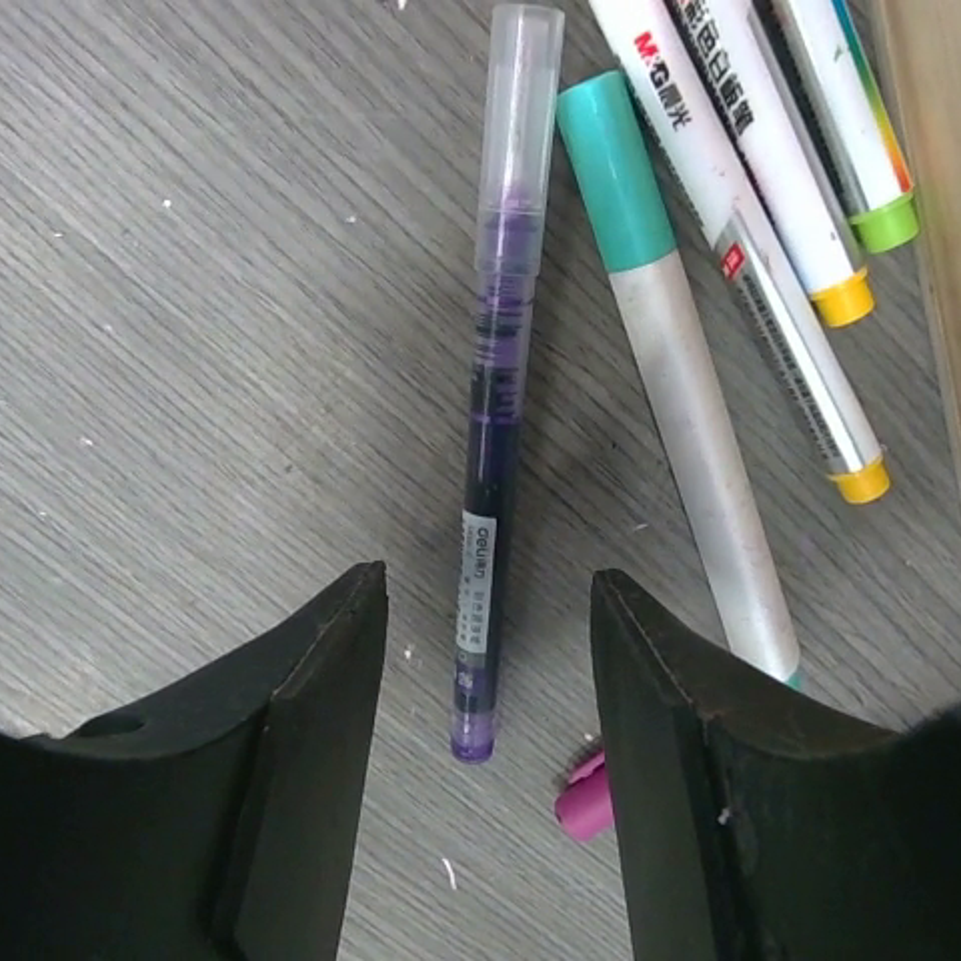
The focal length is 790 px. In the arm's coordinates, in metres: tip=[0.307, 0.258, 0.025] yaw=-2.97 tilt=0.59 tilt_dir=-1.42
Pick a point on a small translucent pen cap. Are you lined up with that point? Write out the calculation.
Small translucent pen cap: at (523, 69)
Going straight down, the gripper lands at: (486, 580)
Offset right in the picture ~ 0.006 m
Offset up in the picture ~ 0.088 m
Picture right, in the arm's axes = (cos(yaw), sin(yaw)) = (cos(-2.97), sin(-2.97)) = (-0.985, -0.171)
Picture up, in the arm's axes = (-sin(yaw), cos(yaw)) = (0.171, -0.985)
Move = offset right * picture right + offset up * picture up = 0.006 * (-0.985, -0.171) + 0.088 * (0.171, -0.985) = (0.009, -0.088) m
Goal = tip + move = (0.307, 0.258) + (0.009, -0.088) = (0.316, 0.170) m
Length of the move = sqrt(0.009**2 + (-0.088)**2) = 0.088 m
Lined up (within 0.02 m)? 0.088 >= 0.02, so no
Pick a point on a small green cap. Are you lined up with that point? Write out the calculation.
Small green cap: at (603, 141)
Going straight down, the gripper lands at: (486, 580)
Offset right in the picture ~ 0.020 m
Offset up in the picture ~ 0.078 m
Picture right, in the arm's axes = (cos(yaw), sin(yaw)) = (cos(-2.97), sin(-2.97)) = (-0.985, -0.171)
Picture up, in the arm's axes = (-sin(yaw), cos(yaw)) = (0.171, -0.985)
Move = offset right * picture right + offset up * picture up = 0.020 * (-0.985, -0.171) + 0.078 * (0.171, -0.985) = (-0.006, -0.080) m
Goal = tip + move = (0.307, 0.258) + (-0.006, -0.080) = (0.301, 0.178) m
Length of the move = sqrt((-0.006)**2 + (-0.080)**2) = 0.080 m
Lined up (within 0.02 m)? 0.080 >= 0.02, so no
